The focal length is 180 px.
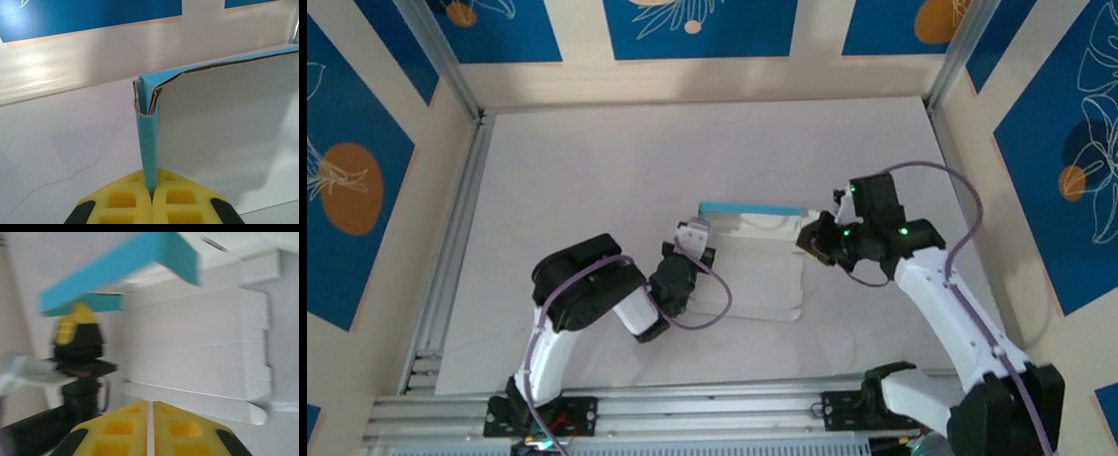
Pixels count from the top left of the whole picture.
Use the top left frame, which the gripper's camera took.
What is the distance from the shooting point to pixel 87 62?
1.491 feet

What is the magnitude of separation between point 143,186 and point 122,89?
356mm

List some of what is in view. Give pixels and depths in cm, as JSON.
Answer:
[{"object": "white panel", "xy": [224, 135], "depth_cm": 10.0}, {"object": "upright light-blue strip", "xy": [146, 140], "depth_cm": 6.1}]

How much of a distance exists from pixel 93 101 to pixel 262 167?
1.062 ft

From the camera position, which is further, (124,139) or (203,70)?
(124,139)

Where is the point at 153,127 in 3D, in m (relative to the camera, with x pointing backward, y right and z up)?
(-0.060, 0.001, -0.005)

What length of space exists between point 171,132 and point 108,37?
0.42m

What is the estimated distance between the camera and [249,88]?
8.9 cm

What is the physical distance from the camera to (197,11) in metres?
0.48

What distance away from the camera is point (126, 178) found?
0.266 ft

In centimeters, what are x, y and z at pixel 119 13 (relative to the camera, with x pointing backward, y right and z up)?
(-42.7, -7.1, 23.0)

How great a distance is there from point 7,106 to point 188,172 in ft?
1.50

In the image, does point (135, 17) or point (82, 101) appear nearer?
point (82, 101)

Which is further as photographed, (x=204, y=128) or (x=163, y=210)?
(x=204, y=128)

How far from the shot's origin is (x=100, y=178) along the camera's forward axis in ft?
0.65

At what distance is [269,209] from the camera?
0.15m

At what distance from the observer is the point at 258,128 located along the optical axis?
104 millimetres

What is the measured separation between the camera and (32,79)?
1.428 feet
